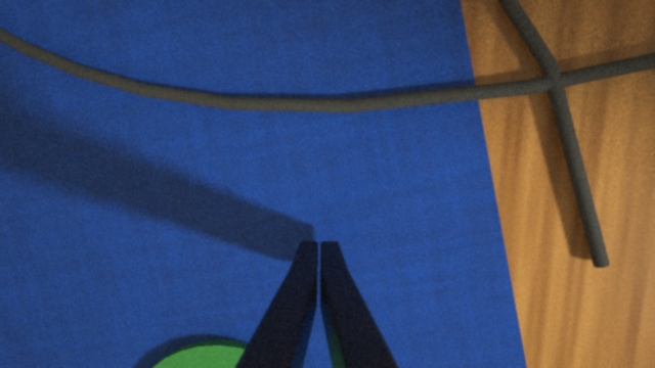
Prompt: Tell me how far into the scene pixel (123,50) sits, measured from the camera.
Response: 15.1 cm

Prompt: Estimate the distance from the camera to pixel (262,292).
Response: 15.7 cm

Prompt: How far is pixel (237,117) from me, looking through this camera?
Response: 14.8 cm

Prompt: What is the depth value of pixel (329,20)?
Response: 13.8 cm

Prompt: Measure the straight-line distance from pixel (237,117) to pixel (123,50).
Response: 4.7 cm

Prompt: If I'm looking through this camera, how far away is pixel (52,321)?
Response: 17.4 cm

Prompt: How far does the camera sit from pixel (103,196)?
Response: 16.1 cm

Prompt: Distance from pixel (329,20) to pixel (103,196)?
Response: 10.3 cm

